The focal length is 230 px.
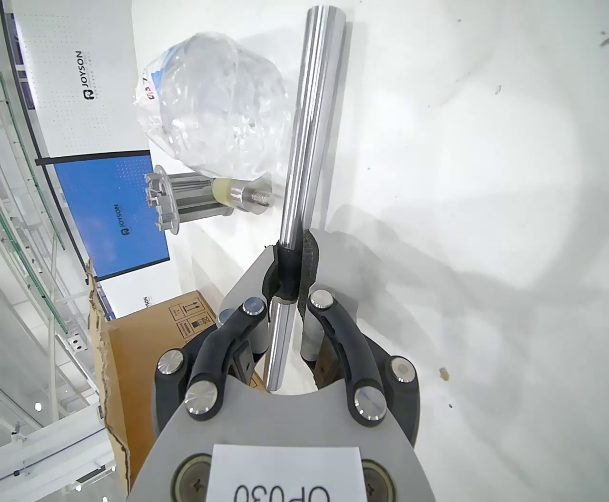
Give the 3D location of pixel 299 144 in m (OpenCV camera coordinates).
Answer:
(0.003, -0.042, 0.099)

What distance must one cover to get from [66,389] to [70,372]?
0.32 m

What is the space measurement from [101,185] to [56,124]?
649mm

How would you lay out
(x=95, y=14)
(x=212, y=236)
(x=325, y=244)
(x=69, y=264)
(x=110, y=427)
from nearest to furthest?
(x=325, y=244) → (x=110, y=427) → (x=212, y=236) → (x=95, y=14) → (x=69, y=264)

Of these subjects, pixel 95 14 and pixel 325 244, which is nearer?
pixel 325 244

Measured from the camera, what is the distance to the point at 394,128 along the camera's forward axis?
77 mm

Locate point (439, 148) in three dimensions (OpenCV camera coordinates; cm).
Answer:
(4.7, -2.9, 6.8)

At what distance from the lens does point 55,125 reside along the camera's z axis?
1921 mm

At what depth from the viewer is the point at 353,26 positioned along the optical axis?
7.7cm

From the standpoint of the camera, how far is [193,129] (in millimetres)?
109

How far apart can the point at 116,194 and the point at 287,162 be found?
3047 millimetres

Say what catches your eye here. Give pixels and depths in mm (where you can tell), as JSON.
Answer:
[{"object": "crumpled clear plastic bag", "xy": [210, 104]}, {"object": "shiny straight steel rod", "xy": [313, 109], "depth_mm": 91}, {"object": "toothed flange", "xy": [200, 199], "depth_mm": 183}]

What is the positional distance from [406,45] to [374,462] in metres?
0.11

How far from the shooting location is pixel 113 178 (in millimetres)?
2373

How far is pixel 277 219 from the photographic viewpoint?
15.4 cm

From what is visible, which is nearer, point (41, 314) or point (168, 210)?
point (168, 210)

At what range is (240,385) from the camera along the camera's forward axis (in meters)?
0.06

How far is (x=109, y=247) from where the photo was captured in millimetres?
2644
